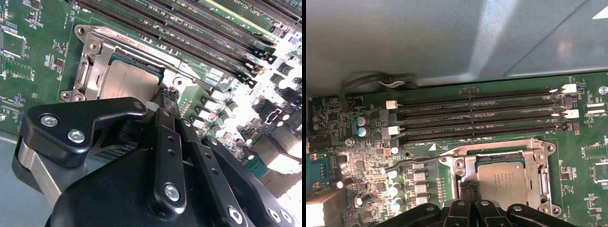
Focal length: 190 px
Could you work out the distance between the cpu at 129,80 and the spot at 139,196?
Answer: 0.10 m
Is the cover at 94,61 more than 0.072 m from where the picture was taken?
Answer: yes
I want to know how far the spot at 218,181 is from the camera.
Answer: 0.08 m
